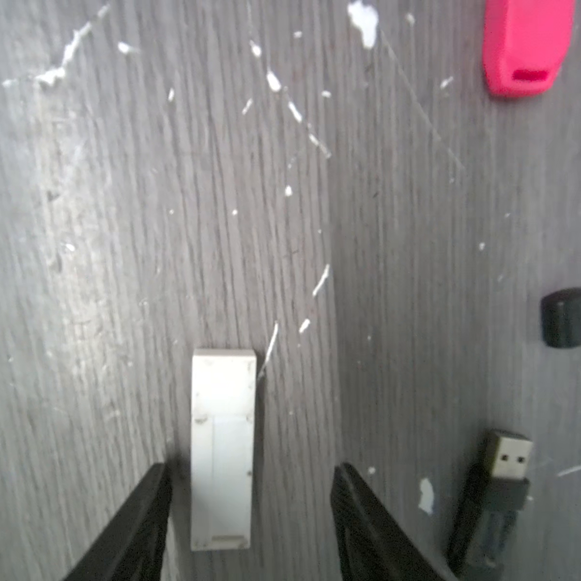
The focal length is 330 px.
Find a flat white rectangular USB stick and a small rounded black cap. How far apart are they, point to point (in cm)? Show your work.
Flat white rectangular USB stick: at (223, 402), depth: about 8.9 cm
Small rounded black cap: at (573, 316), depth: about 9.6 cm
Offset in the image plane: about 10.6 cm
Depth offset = 9.6 - 8.9 = 0.7 cm
Straight-line distance = sqrt(offset in the image plane^2 + depth offset^2) = sqrt(10.6^2 + 0.7^2) = 10.6 cm
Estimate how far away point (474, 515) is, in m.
0.103
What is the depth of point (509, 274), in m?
0.099
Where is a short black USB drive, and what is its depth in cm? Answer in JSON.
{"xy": [494, 496], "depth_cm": 10.2}
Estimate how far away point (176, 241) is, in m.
0.089
